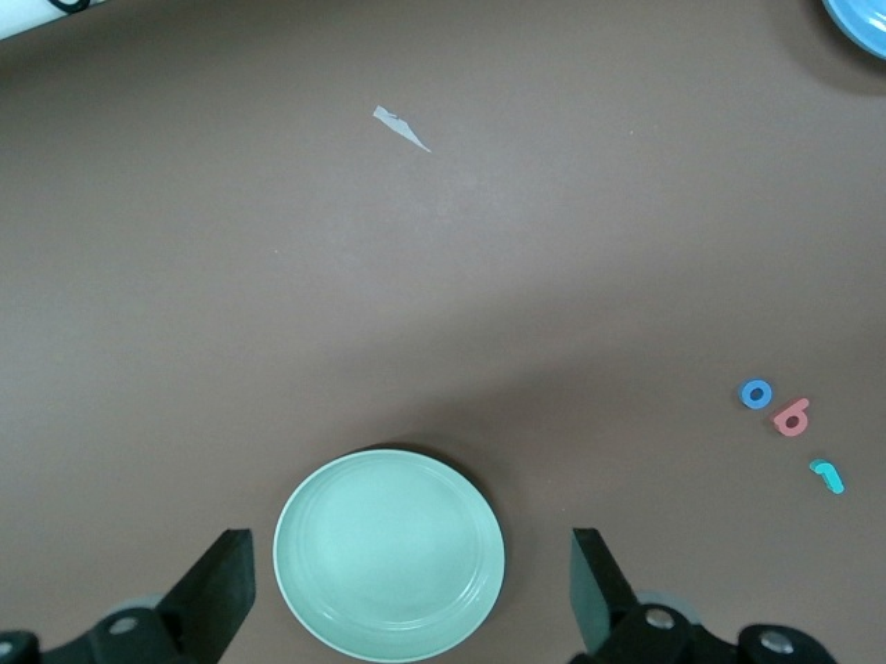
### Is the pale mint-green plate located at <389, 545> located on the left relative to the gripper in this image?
yes

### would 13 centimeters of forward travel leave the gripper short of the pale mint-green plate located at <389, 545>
yes

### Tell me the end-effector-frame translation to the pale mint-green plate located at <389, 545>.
left by 4.1 centimeters; down by 14.9 centimeters; forward by 29.8 centimeters

